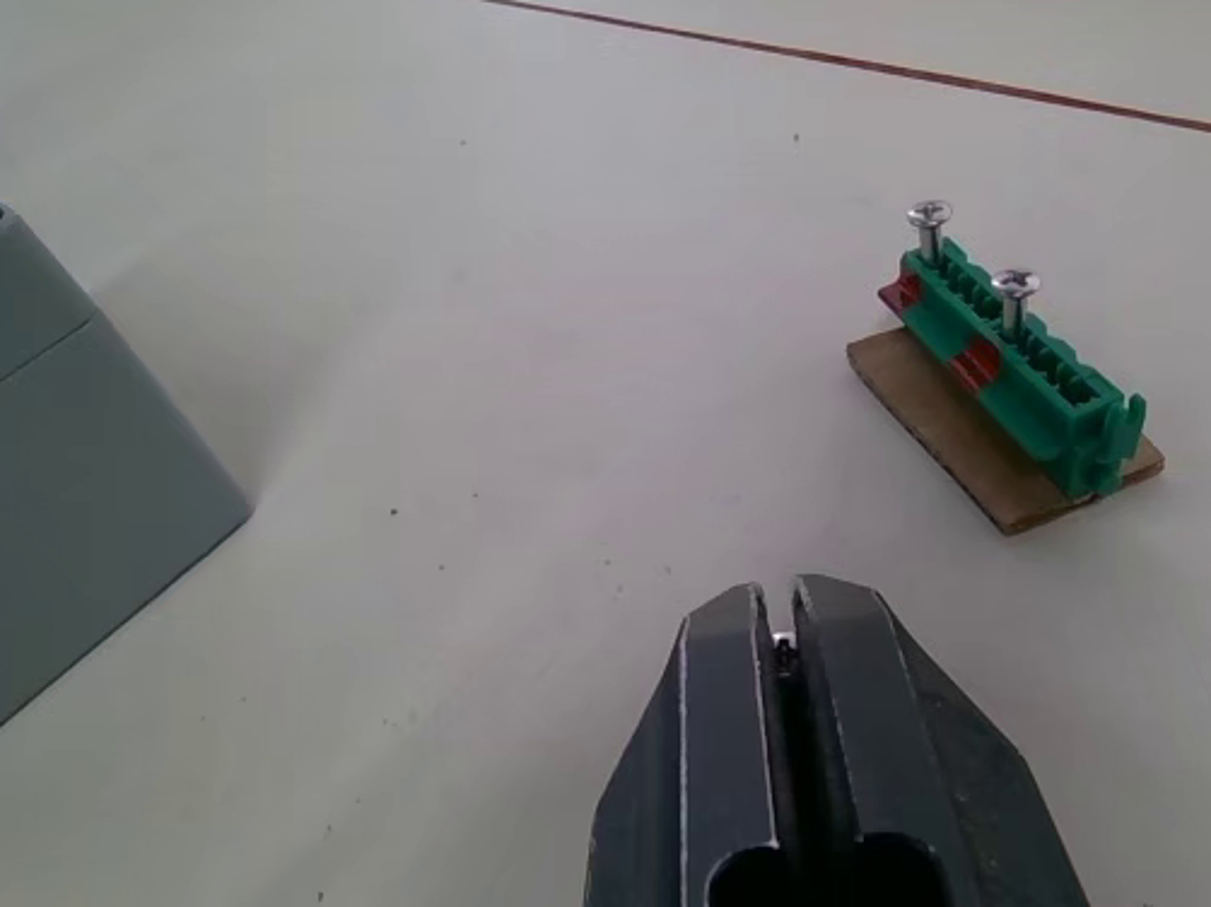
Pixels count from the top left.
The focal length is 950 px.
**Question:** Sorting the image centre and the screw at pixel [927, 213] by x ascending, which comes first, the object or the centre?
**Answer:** the centre

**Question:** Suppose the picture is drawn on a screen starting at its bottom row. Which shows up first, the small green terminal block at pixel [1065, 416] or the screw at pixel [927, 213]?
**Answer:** the small green terminal block

